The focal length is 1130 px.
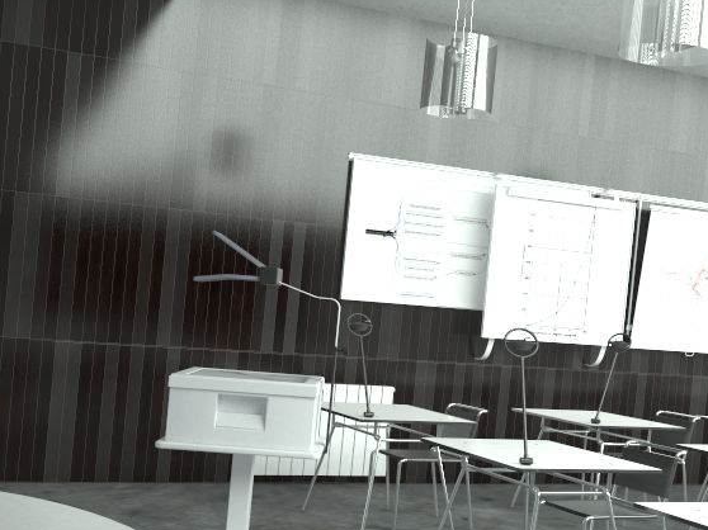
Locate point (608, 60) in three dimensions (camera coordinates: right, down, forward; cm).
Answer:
(193, -155, 854)

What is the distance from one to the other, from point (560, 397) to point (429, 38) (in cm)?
361

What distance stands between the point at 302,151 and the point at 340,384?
1.58m

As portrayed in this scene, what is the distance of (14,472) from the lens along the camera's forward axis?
271 inches

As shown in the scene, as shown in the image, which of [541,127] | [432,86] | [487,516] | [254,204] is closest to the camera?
[432,86]

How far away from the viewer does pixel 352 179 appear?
25.2 ft

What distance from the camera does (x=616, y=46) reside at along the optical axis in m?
8.37

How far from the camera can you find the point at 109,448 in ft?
23.3

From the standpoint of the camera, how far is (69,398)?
23.0 feet

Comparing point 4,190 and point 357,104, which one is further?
point 357,104

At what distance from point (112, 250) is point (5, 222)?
643 millimetres

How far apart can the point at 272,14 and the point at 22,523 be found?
5675 millimetres

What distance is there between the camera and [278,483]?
7521 millimetres

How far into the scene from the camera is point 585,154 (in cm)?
844

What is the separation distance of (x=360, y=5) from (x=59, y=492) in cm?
375

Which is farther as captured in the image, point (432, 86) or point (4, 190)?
point (4, 190)

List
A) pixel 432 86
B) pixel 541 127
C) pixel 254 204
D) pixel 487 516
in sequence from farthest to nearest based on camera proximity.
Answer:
pixel 541 127
pixel 254 204
pixel 487 516
pixel 432 86

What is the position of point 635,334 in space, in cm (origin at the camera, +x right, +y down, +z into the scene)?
(216, 53, 851)

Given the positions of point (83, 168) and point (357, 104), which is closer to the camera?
point (83, 168)

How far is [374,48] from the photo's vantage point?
7809 mm

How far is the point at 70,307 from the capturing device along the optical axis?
7.00 m

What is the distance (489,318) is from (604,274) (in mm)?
1018

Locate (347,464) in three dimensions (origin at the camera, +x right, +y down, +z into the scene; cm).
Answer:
(-5, 136, 762)
